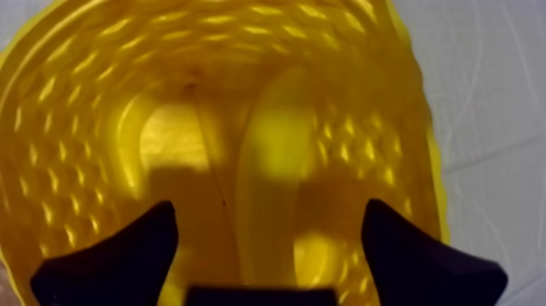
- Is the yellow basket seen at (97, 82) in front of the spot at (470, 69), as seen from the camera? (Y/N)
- Y.
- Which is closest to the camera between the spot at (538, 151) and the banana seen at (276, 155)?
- The banana seen at (276, 155).
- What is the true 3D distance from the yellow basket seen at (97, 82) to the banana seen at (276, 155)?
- About 4.7 inches.
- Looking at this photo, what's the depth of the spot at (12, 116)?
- About 4.0 inches.
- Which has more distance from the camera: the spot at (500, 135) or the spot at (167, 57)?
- The spot at (500, 135).
